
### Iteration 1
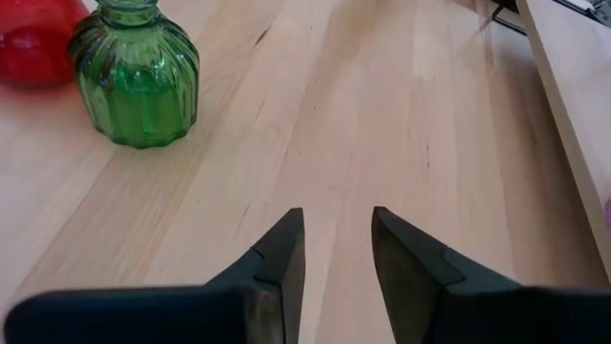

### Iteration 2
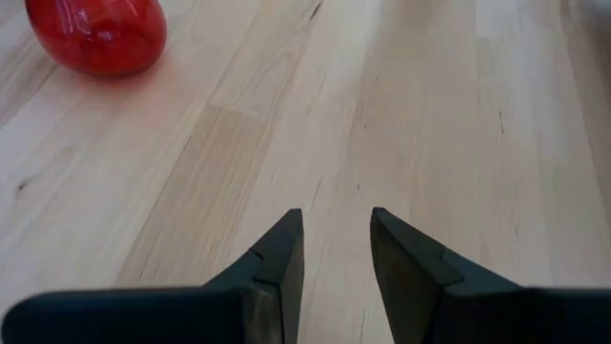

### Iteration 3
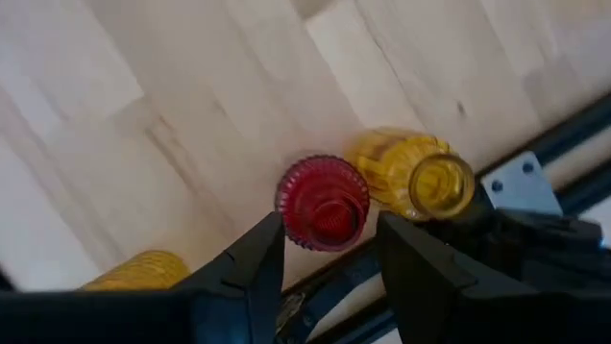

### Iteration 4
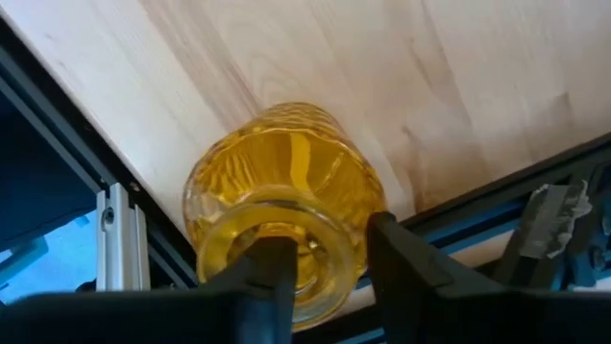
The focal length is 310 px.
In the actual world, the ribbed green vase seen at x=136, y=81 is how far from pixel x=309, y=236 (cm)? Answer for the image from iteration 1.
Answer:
Approximately 13 centimeters.
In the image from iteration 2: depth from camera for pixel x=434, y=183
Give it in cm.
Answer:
The depth is 20 centimeters.
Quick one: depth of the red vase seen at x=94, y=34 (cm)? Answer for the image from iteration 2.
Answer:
The depth is 17 centimeters.
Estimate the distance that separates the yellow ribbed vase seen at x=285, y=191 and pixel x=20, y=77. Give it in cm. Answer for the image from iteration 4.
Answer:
Estimated: 17 centimeters.
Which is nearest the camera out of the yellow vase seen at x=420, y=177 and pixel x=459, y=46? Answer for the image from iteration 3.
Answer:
That's the yellow vase seen at x=420, y=177.
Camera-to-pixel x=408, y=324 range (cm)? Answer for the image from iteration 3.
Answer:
9 centimeters, roughly.
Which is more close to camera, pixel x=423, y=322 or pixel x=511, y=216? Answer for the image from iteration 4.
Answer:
Pixel x=423, y=322 is closer.
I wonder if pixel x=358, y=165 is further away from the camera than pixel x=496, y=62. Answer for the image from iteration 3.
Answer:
no
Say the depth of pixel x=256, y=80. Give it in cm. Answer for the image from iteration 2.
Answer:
About 22 centimeters.
